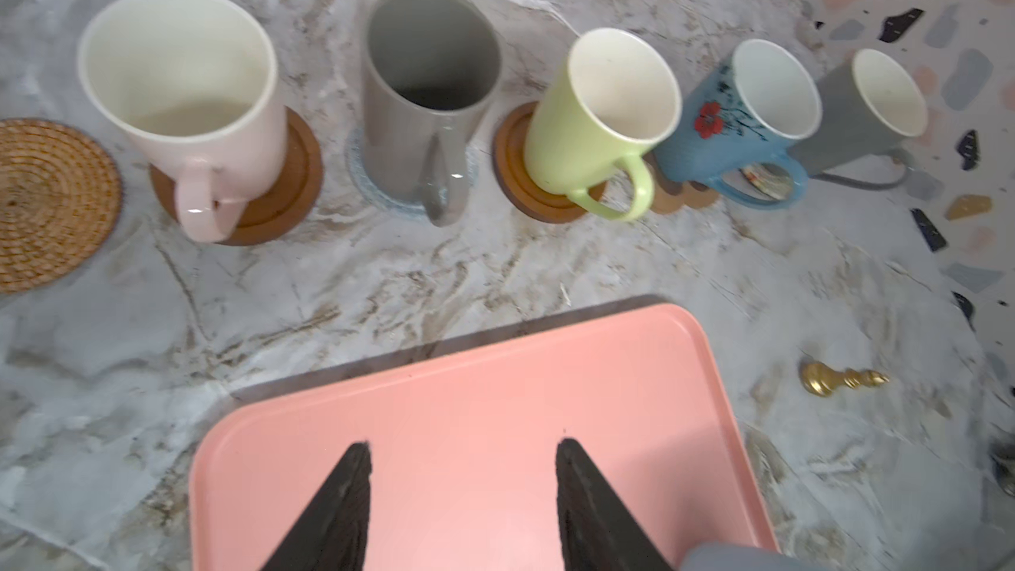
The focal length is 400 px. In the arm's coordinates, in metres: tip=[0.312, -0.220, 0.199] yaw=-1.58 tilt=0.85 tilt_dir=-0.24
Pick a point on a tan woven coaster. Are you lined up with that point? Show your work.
Tan woven coaster: at (9, 202)
Spot straight below the gripper: (385, 426)
Error right in the picture ≈ -0.238 m
Error up in the picture ≈ 0.124 m
Picture right, in the arm's axes = (cos(yaw), sin(yaw)) = (cos(-1.58), sin(-1.58)) = (-0.009, -1.000)
Picture up, in the arm's axes = (-sin(yaw), cos(yaw)) = (1.000, -0.009)
Move = error right × picture right + error up × picture up = -0.238 × (-0.009, -1.000) + 0.124 × (1.000, -0.009) = (0.126, 0.237) m
New position = tip + move = (0.312, -0.220) + (0.126, 0.237) = (0.438, 0.017) m
Length of the move = √(0.126² + 0.237²) = 0.268 m
Lined up (within 0.02 m)? 0.268 ≥ 0.02, so no
